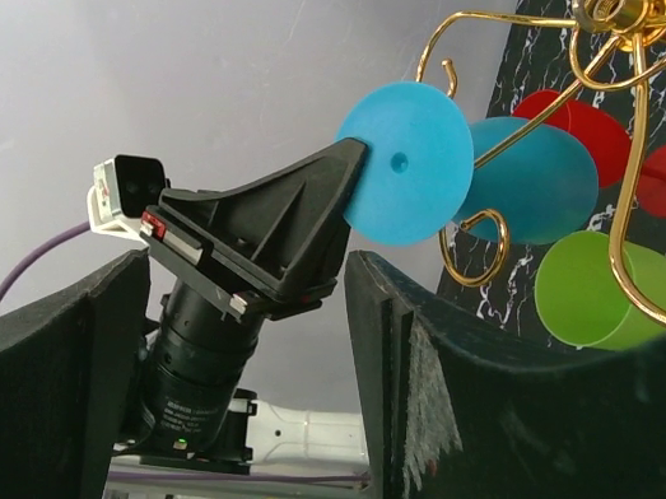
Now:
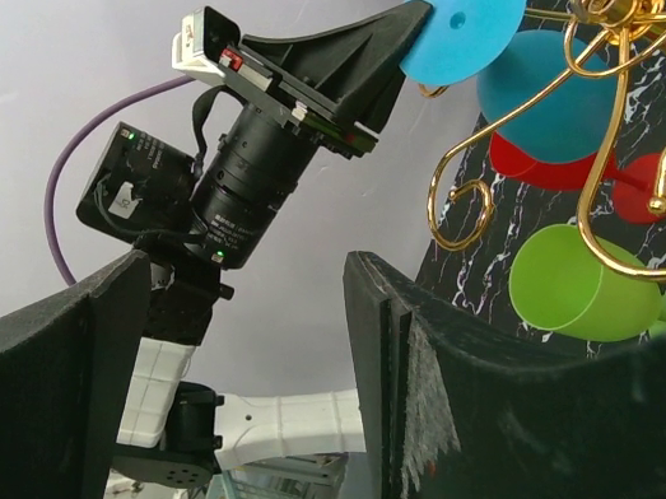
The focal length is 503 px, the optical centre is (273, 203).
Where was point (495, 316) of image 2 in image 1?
[524, 325]
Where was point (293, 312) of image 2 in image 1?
[314, 334]
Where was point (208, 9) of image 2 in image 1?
moved
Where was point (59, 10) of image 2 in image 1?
[49, 54]
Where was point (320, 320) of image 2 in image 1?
[342, 340]
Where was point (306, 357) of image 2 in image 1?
[331, 379]
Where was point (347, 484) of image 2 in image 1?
out of view
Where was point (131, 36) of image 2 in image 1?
[124, 71]
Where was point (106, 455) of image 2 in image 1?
on the gripper
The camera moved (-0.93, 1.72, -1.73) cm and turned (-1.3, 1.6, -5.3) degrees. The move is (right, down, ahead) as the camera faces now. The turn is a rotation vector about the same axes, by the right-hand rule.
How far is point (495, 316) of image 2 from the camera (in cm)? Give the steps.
Match in image 1: (524, 325)
Lens distortion: small
With the camera's turn undone = (524, 325) rotated by (1.3, -1.6, 5.3) degrees = (494, 333)
Parallax in y = 333 − 316 = 17 px
Pixels from centre = 333 − 203 = 130 px
Depth = (focal length × move down − pixels from centre × move ahead) / parallax = (503 × 1.72 − 130 × (-1.73)) / 17 = (865.16 − (-224.9)) / 17 = 1090.06 / 17 = 64.1 cm
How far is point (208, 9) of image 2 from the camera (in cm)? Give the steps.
Match in image 1: it moved, so can't triangulate
Depth ≈ 34.8 cm
